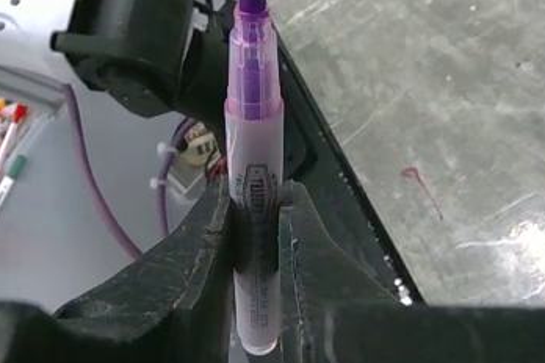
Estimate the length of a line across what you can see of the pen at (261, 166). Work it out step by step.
Physical size ≈ 1.0 cm
Endpoints: (227, 166), (281, 166)
Size in pixels = 281 − 227 = 54 px
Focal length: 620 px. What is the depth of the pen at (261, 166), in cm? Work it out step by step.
Depth = focal length × physical size / size in pixels = 620 × 1.0 / 54 = 11.5 cm
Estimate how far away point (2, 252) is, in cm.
73.1
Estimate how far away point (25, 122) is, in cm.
80.7
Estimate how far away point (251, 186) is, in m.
0.121
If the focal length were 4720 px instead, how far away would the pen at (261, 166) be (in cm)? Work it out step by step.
Depth = focal length × physical size / size in pixels = 4720 × 1.0 / 54 = 87.4 cm
